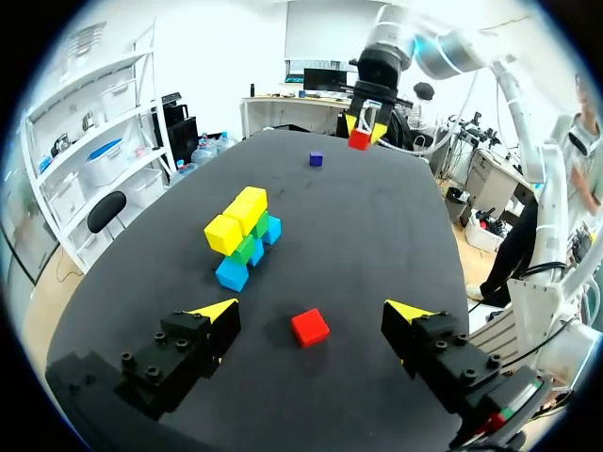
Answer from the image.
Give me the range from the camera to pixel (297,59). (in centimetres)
238.8 centimetres.
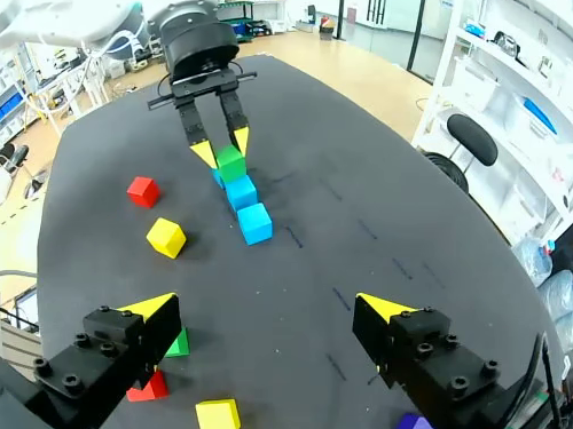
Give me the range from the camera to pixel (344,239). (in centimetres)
27.8 centimetres.
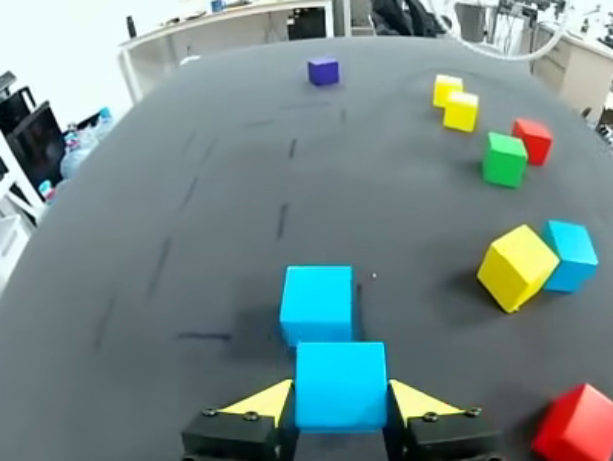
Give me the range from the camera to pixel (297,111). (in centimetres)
33.9 centimetres.
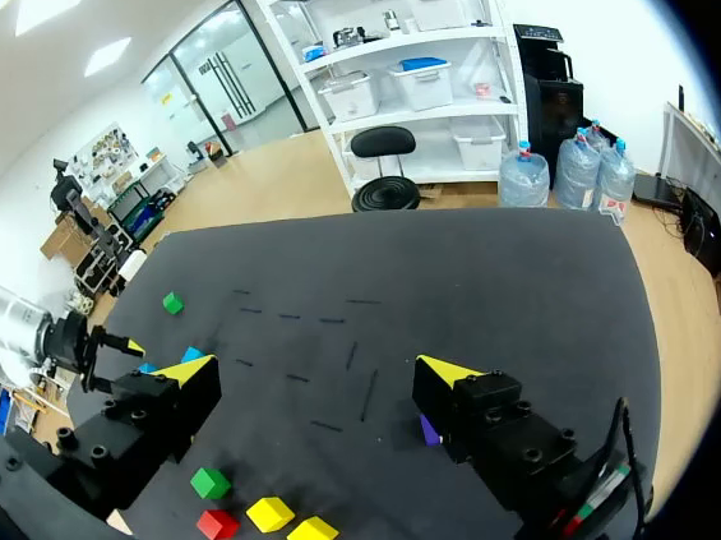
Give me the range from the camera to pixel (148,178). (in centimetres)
364.5 centimetres.
